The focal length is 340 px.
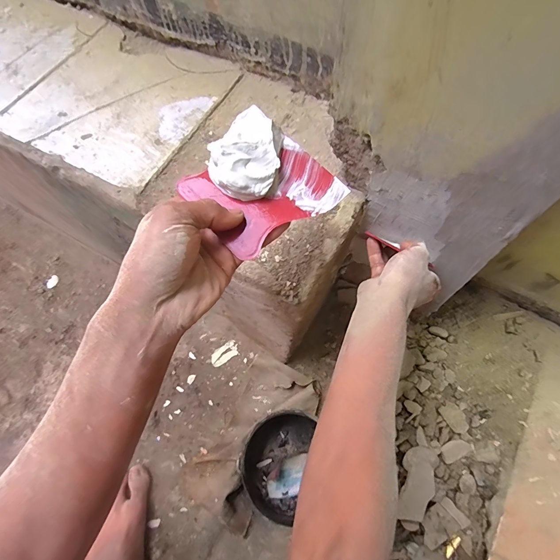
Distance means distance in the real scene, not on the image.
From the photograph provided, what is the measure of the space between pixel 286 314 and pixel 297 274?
62mm

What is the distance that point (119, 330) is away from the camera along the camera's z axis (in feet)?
0.771

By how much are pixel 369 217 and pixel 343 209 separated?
0.061 metres

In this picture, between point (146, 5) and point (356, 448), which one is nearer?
point (356, 448)

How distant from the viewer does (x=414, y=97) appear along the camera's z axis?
1.073 feet

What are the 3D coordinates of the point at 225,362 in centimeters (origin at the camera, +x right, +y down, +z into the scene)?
(-11.1, 16.7, 68.7)

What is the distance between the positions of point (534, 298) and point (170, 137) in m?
0.748

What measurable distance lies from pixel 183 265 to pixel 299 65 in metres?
0.436

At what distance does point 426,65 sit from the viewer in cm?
29.9

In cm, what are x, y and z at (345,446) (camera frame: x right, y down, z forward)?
(6.4, 16.2, 32.8)

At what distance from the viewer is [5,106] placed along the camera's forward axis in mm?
564

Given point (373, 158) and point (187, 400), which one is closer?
point (373, 158)

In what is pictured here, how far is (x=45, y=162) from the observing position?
1.686 ft

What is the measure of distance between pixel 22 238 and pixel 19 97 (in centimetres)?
38.3

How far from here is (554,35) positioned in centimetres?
24.5

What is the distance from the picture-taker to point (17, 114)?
1.818 ft

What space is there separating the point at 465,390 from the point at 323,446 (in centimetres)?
46.7

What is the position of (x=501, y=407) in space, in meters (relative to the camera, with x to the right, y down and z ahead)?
(0.431, 0.248, 0.660)

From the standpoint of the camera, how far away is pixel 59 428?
9.53 inches

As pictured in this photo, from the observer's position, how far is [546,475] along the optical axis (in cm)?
59.6

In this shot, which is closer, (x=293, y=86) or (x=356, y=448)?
(x=356, y=448)

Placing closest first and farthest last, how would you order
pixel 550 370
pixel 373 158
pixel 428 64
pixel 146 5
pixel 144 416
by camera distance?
pixel 144 416, pixel 428 64, pixel 373 158, pixel 146 5, pixel 550 370

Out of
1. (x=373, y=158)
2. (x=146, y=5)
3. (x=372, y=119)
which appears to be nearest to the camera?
(x=372, y=119)
